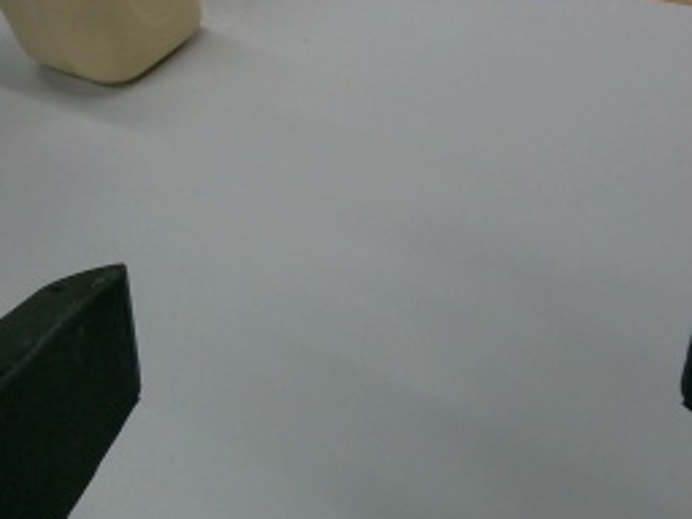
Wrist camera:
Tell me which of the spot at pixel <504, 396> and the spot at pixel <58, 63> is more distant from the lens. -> the spot at pixel <58, 63>
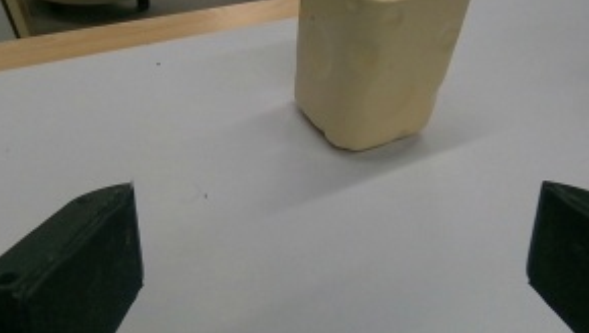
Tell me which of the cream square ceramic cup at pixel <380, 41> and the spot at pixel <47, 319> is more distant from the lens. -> the cream square ceramic cup at pixel <380, 41>
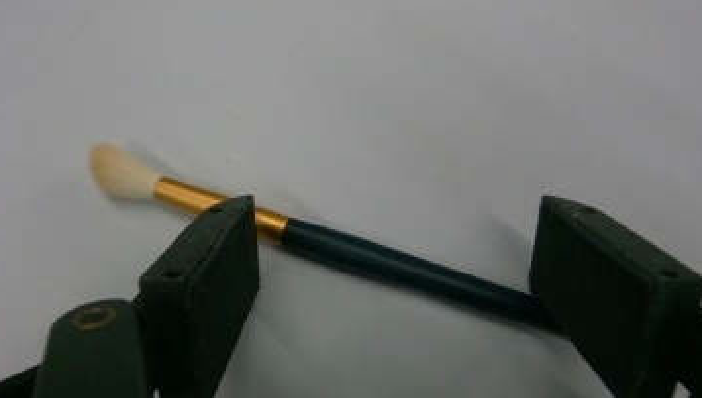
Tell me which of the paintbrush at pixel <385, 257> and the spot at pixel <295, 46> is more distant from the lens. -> the spot at pixel <295, 46>
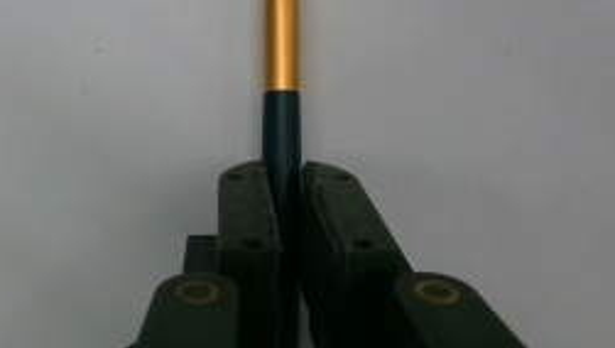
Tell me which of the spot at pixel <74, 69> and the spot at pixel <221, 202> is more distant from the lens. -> the spot at pixel <74, 69>
